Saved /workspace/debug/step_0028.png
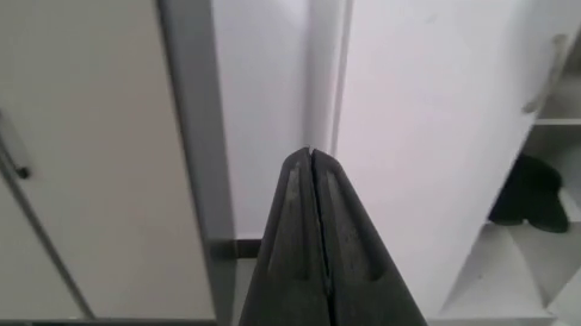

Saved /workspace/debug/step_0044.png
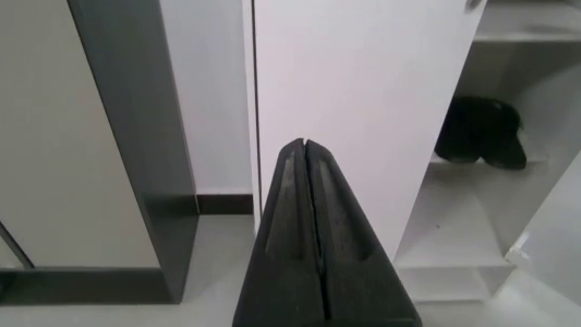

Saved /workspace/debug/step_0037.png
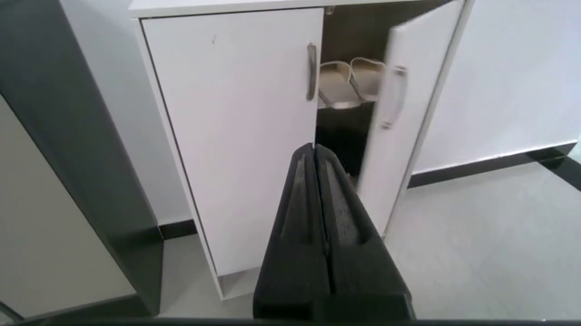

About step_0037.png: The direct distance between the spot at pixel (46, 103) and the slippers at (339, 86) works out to 0.517 metres.
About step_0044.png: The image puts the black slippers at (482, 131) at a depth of 0.650 metres.
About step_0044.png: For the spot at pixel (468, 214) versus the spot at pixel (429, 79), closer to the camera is the spot at pixel (429, 79).
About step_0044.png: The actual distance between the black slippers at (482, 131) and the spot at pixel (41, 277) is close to 0.952 metres.
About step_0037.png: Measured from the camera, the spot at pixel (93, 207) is 0.571 metres away.
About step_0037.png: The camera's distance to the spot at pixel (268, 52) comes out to 0.435 metres.
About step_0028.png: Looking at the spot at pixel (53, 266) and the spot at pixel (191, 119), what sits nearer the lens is the spot at pixel (191, 119).
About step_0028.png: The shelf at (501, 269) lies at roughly 0.882 metres from the camera.
